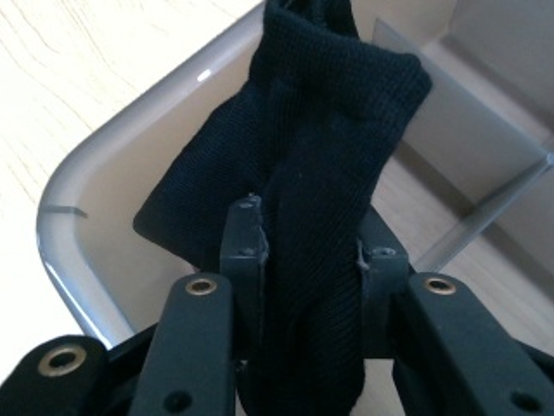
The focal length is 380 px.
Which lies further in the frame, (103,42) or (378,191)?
(103,42)

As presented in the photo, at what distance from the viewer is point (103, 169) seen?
92 mm

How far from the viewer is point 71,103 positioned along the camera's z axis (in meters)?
0.193

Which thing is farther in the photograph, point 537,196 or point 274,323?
point 537,196

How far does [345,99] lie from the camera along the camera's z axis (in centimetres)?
7.4

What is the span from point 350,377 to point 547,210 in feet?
0.346

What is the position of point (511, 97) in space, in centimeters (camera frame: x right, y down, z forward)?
(10.9, -5.1, 17.6)

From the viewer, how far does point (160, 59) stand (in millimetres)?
197

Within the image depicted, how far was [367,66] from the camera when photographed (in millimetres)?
71

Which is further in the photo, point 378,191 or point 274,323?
point 378,191

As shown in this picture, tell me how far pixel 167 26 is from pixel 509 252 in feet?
0.658

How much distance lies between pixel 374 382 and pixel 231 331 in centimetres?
11.3

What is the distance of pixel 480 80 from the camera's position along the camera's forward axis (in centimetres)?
18.0

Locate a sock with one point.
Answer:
(309, 174)

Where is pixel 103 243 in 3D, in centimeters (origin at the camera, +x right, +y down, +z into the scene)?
(-4.5, 0.9, 9.6)

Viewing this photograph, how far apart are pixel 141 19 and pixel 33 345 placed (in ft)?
0.567

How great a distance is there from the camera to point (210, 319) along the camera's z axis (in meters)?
0.063

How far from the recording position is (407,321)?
0.068m
